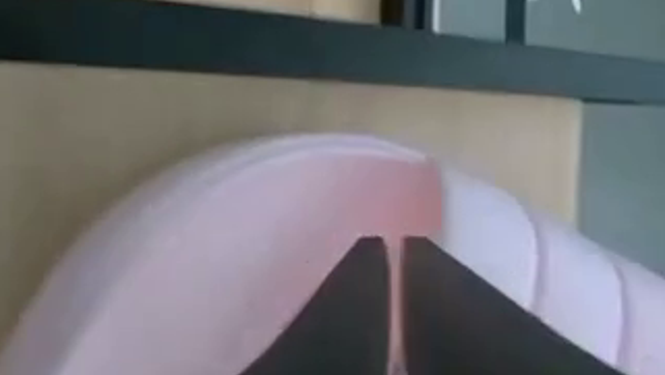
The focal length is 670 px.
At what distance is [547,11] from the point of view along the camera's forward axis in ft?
5.222

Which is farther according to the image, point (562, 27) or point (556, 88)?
point (562, 27)

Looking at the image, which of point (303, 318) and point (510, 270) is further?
point (510, 270)

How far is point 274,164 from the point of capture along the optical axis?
0.116 metres

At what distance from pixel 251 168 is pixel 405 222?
3.0cm

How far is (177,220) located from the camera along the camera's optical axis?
4.28 inches

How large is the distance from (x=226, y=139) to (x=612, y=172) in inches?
71.99

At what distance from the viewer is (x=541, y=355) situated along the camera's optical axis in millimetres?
68

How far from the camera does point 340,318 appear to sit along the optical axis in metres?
0.076

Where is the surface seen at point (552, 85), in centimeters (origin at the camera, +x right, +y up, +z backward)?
(5.9, 2.7, -17.6)

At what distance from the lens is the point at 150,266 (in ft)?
0.348

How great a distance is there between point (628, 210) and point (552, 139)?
1826mm

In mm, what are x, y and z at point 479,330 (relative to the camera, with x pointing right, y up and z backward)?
(16, -15, -74)

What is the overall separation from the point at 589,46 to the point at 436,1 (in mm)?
1488

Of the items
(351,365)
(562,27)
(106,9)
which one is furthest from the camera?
(562,27)

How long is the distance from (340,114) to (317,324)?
0.077 meters

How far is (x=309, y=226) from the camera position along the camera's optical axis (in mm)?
118

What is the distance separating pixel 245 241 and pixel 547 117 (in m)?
0.108

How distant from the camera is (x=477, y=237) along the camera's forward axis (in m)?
0.118

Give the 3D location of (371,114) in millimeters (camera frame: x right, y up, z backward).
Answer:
(9, 16, -149)

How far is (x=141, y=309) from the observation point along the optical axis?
105 mm

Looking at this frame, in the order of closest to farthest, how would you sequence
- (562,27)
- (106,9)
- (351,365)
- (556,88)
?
(351,365), (106,9), (556,88), (562,27)
